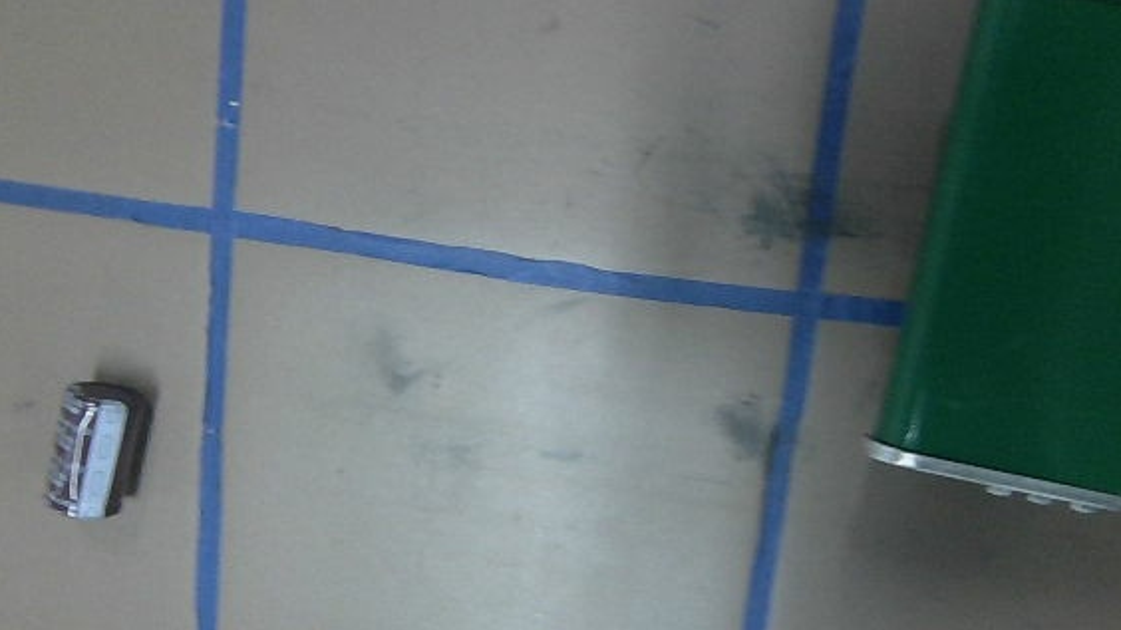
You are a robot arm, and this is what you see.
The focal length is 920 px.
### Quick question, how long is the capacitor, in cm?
Judging from the image, the capacitor is about 5.6 centimetres long.

